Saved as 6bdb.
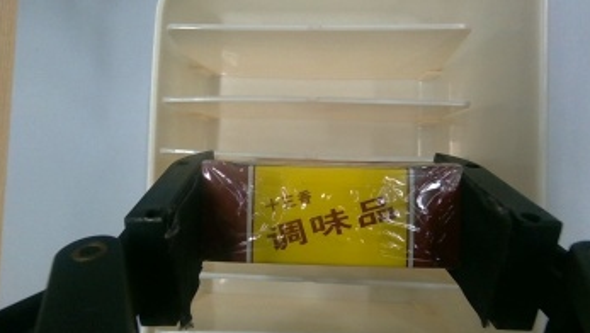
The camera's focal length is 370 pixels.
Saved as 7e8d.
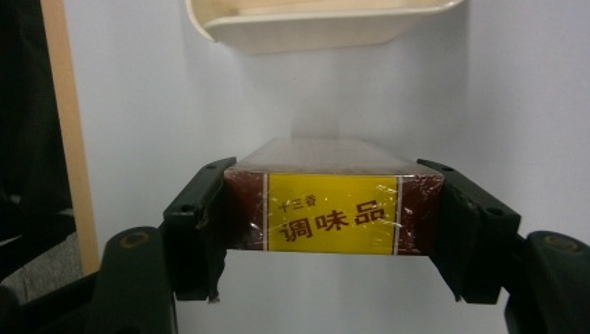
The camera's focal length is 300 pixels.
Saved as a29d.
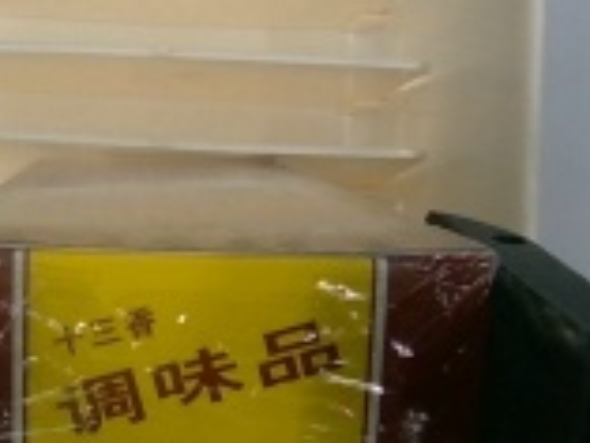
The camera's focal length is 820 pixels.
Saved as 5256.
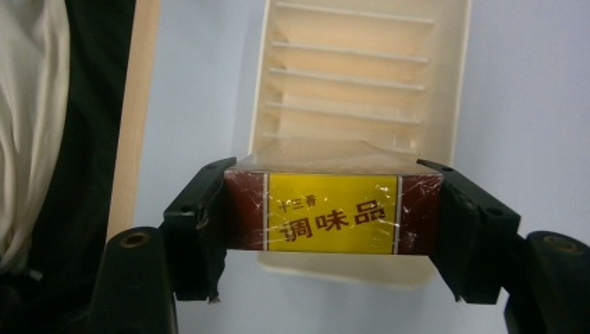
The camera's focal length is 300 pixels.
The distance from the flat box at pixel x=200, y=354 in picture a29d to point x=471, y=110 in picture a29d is 12.1 centimeters.
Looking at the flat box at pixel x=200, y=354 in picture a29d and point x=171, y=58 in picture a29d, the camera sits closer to the flat box at pixel x=200, y=354 in picture a29d.
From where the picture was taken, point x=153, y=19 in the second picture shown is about 22.3 centimeters away.
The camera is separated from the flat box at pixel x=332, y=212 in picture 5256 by 8.2 centimeters.
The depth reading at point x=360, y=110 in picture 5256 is 27.0 centimeters.
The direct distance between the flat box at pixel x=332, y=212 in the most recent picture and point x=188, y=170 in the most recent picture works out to 24.3 centimeters.
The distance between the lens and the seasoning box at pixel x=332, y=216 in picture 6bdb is 7.7 centimeters.
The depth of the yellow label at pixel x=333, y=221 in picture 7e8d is 8.2 centimeters.
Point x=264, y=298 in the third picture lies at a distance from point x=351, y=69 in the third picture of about 12.4 centimeters.
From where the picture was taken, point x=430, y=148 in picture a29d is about 20.2 centimeters away.
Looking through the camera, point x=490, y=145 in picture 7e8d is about 22.2 centimeters away.
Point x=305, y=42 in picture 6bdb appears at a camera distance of 15.8 centimeters.
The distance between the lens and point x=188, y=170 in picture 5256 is 29.6 centimeters.
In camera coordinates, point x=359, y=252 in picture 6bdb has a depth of 7.8 centimeters.
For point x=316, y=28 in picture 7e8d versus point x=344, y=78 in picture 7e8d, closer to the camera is point x=316, y=28 in picture 7e8d.
